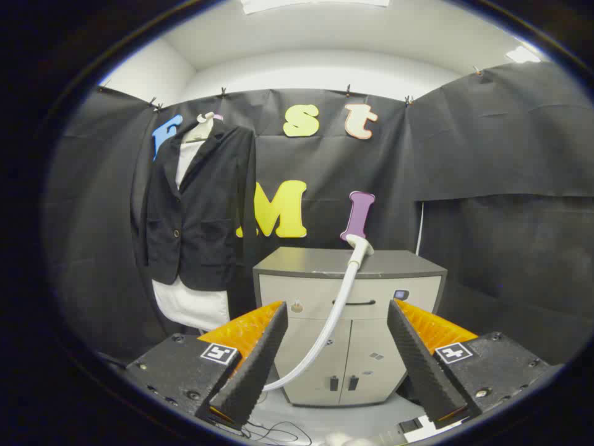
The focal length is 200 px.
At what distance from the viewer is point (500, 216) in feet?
1.417

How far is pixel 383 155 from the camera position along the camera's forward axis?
2.998 ft

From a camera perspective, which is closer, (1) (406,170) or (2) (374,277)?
(2) (374,277)

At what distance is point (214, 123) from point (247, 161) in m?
0.249

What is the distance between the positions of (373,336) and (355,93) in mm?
1368

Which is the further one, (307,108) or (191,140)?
(307,108)

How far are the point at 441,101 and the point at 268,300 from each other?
1205mm

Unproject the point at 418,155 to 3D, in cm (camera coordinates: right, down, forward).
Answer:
(60.8, -41.5, 83.6)

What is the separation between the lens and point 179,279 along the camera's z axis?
0.557 metres

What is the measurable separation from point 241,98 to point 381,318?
1.476m

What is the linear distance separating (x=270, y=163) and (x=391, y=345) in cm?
104.6

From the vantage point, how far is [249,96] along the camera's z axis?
100.2 centimetres

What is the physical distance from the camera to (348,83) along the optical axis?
911 millimetres

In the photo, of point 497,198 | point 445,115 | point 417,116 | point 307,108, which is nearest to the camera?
point 497,198

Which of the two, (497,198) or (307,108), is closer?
(497,198)

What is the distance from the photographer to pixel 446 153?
0.649 meters

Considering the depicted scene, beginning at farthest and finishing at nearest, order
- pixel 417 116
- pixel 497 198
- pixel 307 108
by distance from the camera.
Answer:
pixel 307 108
pixel 417 116
pixel 497 198

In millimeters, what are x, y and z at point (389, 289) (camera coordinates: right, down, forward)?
(233, 202, 453)

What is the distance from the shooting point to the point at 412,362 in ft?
0.218

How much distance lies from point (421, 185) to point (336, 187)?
0.436 metres

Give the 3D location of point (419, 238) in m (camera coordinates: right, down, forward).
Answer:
(0.636, 0.093, 0.906)

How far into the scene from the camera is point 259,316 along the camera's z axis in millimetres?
121

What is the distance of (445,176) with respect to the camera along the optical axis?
0.673 metres
